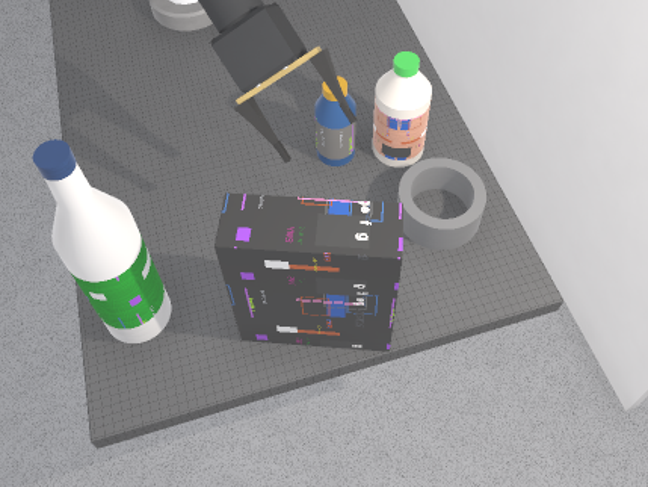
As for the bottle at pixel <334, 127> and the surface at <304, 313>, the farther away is the bottle at pixel <334, 127>.
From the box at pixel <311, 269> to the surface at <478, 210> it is 27.3 centimetres.
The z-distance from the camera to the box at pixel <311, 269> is 63.7 centimetres.
